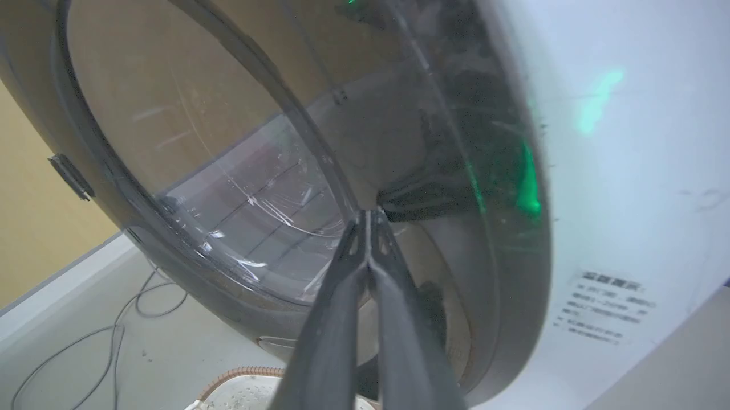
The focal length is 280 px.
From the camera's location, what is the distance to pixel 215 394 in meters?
0.41

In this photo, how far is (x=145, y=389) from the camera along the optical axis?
55.8 cm

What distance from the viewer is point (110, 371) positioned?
1.954 feet

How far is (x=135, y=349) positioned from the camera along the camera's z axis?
0.63 m

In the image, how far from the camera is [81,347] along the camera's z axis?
2.137 ft

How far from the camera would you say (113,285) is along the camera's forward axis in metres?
0.81

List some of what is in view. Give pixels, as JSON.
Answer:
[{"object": "washing machine door", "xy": [189, 143]}]

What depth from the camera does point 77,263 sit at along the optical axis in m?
0.82

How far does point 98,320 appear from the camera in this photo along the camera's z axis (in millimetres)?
710
